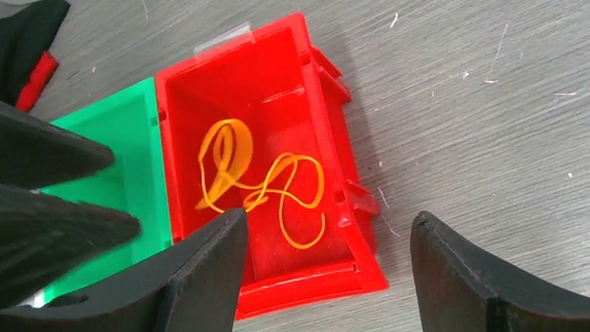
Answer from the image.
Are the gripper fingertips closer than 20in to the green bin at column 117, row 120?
Yep
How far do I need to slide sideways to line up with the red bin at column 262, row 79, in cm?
5.1cm left
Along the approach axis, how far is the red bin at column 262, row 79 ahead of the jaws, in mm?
186mm
